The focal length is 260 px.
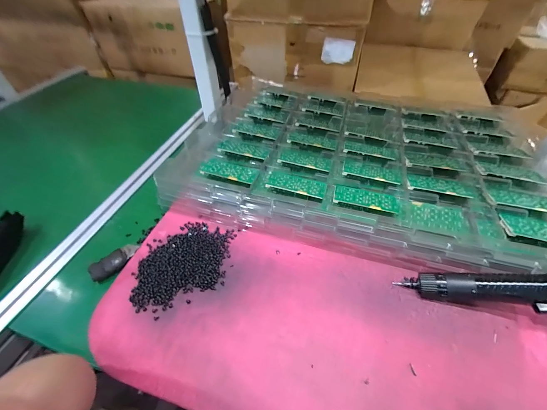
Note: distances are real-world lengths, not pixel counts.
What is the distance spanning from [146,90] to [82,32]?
31.4 centimetres

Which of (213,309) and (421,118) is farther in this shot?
(421,118)

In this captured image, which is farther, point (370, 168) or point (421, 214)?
point (370, 168)

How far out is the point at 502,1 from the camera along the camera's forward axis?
1.54m

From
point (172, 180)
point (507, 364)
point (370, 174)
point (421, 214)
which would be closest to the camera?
point (507, 364)

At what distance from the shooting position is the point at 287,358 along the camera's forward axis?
0.31 metres

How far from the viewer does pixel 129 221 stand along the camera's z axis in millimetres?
463

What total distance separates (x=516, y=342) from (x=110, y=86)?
4.631 feet

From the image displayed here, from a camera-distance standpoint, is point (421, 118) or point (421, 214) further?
point (421, 118)

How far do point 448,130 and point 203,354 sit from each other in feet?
2.00

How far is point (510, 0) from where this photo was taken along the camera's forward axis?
1523mm

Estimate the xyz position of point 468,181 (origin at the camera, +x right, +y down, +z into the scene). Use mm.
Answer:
(326, -39, 431)

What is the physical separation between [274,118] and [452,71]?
112.9cm

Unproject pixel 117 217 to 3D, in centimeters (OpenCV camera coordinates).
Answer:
(-28.6, 2.3, 47.2)

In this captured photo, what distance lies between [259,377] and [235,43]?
1090mm

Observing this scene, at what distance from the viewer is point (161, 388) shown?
0.962ft

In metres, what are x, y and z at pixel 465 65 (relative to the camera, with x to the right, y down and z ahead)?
(0.901, -0.655, 1.210)

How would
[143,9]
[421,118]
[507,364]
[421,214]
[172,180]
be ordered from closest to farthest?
[507,364]
[421,214]
[172,180]
[421,118]
[143,9]

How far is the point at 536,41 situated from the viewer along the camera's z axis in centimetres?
188.7

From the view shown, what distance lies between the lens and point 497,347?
12.36 inches

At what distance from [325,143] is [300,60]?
67.3 cm

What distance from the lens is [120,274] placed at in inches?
15.36

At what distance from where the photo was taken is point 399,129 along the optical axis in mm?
541
